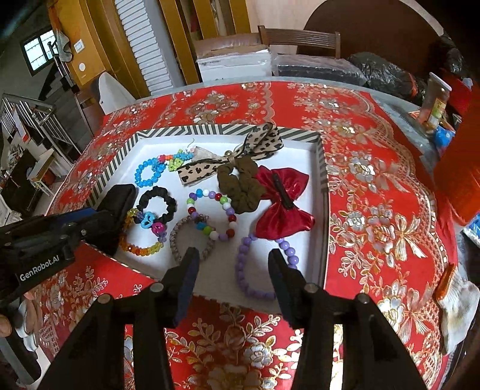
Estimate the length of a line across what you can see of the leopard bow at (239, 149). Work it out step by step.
Physical size ≈ 13.9 cm
Endpoints: (177, 172), (279, 135)
Apparent size = √((279 - 177)² + (172 - 135)²) = 109 px
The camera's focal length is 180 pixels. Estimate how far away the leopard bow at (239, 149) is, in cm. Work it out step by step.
Distance = focal length · physical size / apparent size = 180 · 13.9 / 109 = 23.0 cm
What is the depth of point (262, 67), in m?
0.481
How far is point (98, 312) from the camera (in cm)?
5.4
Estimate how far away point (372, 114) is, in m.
0.294
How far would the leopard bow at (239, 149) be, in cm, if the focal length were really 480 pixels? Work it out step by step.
Distance = focal length · physical size / apparent size = 480 · 13.9 / 109 = 61.2 cm
